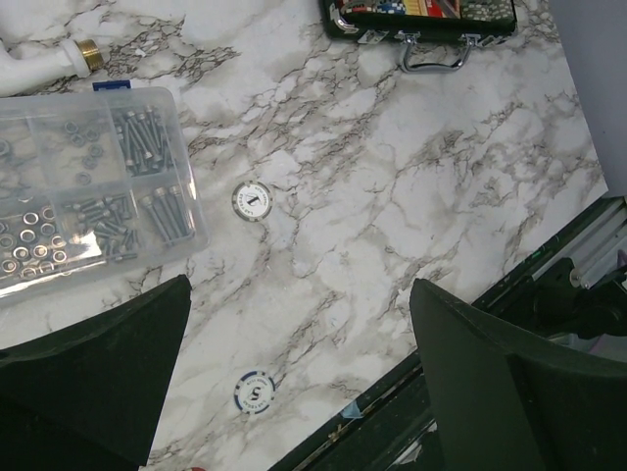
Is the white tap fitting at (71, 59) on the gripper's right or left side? left
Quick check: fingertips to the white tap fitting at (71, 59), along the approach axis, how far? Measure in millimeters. 211 mm
